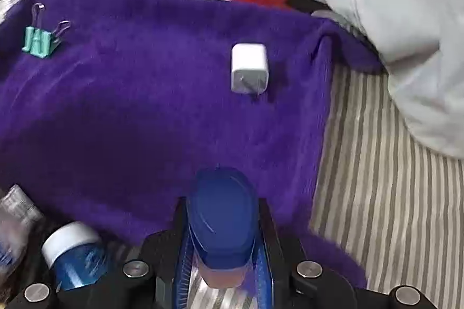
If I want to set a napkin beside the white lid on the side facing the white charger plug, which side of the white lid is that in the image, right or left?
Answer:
Right
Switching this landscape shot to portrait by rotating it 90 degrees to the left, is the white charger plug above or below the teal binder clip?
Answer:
Above
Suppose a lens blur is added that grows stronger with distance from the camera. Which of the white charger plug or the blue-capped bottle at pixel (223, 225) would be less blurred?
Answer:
The blue-capped bottle
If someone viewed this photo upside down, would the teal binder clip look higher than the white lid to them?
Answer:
No
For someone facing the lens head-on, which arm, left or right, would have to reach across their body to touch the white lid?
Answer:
Left
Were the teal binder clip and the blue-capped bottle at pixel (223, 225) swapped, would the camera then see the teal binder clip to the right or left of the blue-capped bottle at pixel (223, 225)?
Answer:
Right
